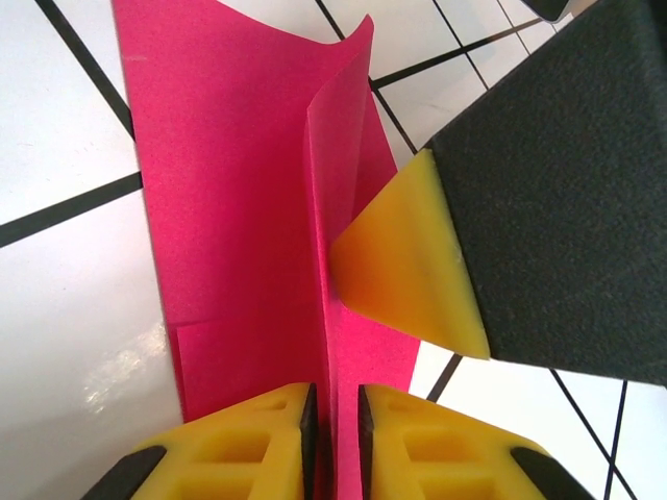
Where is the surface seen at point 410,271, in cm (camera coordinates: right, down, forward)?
(1.4, 0.3, 7.4)

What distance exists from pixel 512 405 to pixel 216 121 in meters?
0.146

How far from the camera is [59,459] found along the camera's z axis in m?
0.073

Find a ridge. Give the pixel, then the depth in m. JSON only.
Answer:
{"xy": [331, 209], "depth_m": 0.128}

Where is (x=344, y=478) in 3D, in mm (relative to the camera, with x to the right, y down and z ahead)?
(3, 54, 98)

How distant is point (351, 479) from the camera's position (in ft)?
0.326

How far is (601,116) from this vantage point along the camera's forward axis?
4.6 centimetres

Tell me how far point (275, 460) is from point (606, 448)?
0.197 meters

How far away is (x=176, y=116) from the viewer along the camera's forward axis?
109 millimetres

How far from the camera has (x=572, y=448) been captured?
0.173 metres

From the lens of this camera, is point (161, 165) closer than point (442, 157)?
No

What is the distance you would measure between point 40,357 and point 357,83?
133 mm

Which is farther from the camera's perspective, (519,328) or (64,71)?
(64,71)

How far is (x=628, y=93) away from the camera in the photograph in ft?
0.144

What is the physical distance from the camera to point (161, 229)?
97mm

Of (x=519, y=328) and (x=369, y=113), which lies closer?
(x=519, y=328)

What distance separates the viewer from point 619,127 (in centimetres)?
4.5

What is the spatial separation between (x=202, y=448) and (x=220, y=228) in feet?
0.182
